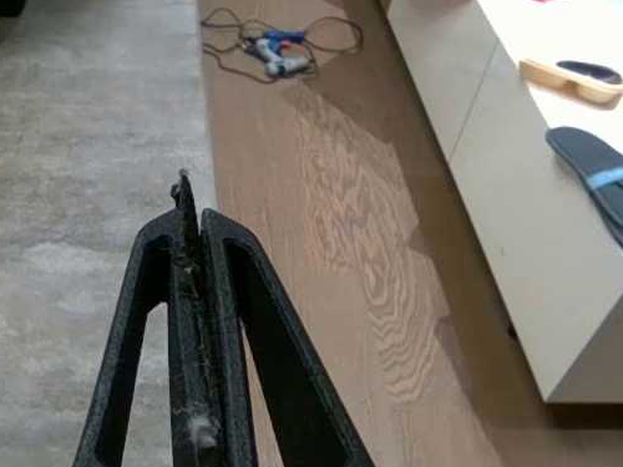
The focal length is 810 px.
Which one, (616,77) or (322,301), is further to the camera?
(322,301)

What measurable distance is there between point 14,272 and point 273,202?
0.566m

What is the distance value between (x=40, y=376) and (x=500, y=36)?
98.0 centimetres

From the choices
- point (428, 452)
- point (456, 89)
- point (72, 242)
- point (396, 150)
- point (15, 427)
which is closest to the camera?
point (15, 427)

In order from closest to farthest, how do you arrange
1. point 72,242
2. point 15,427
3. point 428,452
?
point 15,427, point 428,452, point 72,242

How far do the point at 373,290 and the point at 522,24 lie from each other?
1.752 feet

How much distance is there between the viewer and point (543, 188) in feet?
4.490

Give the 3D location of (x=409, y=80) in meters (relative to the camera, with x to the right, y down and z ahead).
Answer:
(0.229, -0.380, 2.148)

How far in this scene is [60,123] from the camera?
179.3 cm

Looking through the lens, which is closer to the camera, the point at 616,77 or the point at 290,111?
the point at 616,77

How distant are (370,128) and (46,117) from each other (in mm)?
749

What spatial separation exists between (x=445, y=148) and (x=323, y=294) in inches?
16.06

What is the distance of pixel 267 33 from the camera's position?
217.7cm

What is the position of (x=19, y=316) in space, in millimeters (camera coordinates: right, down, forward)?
(-522, 148, 1392)

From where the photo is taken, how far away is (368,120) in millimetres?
1999

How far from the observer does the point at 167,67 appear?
2013mm

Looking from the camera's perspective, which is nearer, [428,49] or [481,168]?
[481,168]

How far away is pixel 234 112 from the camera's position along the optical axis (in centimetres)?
193.8

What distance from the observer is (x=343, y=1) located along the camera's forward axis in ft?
7.794

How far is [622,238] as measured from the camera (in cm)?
118.4

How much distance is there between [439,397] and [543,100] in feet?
1.691

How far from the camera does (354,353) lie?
1493mm

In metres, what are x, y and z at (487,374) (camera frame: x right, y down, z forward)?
(0.300, 0.249, 1.521)
